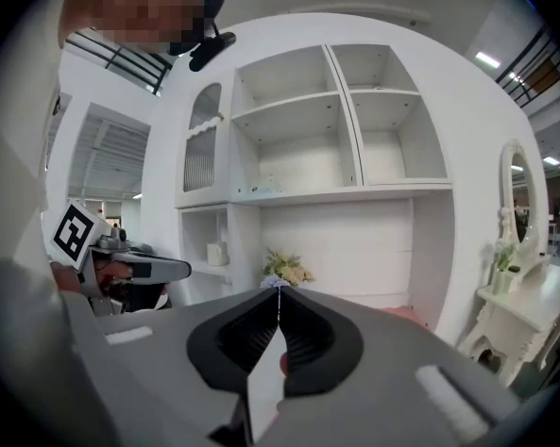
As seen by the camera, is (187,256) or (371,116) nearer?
(371,116)

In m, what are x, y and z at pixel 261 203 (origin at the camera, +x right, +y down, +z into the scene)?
(-0.073, -0.079, 0.547)

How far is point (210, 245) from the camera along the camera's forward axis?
0.576 metres

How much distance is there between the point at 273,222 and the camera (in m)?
0.705

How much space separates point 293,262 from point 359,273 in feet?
1.028

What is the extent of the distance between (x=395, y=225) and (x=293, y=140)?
62.8 cm

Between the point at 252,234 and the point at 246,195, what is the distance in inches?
8.18

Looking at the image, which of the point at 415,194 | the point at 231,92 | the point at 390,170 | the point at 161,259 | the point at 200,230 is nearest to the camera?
the point at 161,259

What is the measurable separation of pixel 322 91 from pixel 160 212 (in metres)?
1.469

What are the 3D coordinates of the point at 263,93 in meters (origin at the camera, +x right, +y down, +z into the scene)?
(-0.093, -0.720, 0.624)

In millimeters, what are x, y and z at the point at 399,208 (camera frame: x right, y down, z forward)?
(539, -63, 527)

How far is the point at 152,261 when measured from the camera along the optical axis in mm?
148

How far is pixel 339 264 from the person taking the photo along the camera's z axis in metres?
0.617

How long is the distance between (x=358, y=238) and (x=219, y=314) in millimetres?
649

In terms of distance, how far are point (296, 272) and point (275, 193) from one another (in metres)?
0.356

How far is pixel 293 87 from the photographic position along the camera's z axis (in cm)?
58.2

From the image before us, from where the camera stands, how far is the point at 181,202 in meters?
0.543

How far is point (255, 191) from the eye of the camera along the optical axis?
1.789 ft

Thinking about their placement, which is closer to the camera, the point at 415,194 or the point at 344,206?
the point at 415,194

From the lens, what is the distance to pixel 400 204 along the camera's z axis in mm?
525

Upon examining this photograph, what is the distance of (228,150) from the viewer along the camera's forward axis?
1.503 ft

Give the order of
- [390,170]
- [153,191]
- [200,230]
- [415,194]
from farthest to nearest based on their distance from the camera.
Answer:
[153,191] → [200,230] → [390,170] → [415,194]

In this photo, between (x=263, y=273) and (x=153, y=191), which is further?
(x=153, y=191)
